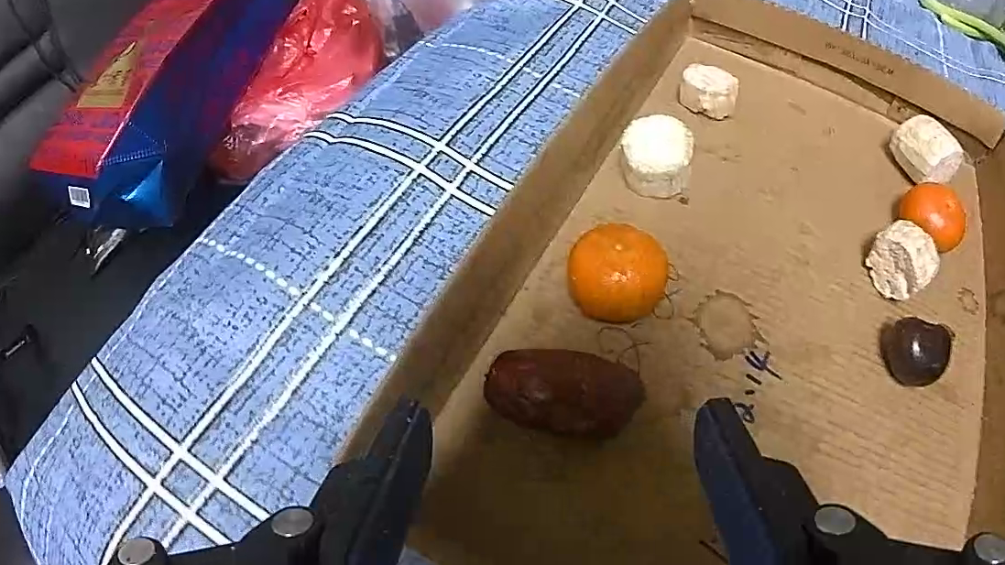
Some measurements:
Picture this frame reflected across its horizontal center line. On which side of the dark red date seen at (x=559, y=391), right or left, does the dark chestnut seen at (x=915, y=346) land?
Answer: right
Which side edge of the image is the dark chestnut not nearer to than the dark red date, left or right?
Answer: left
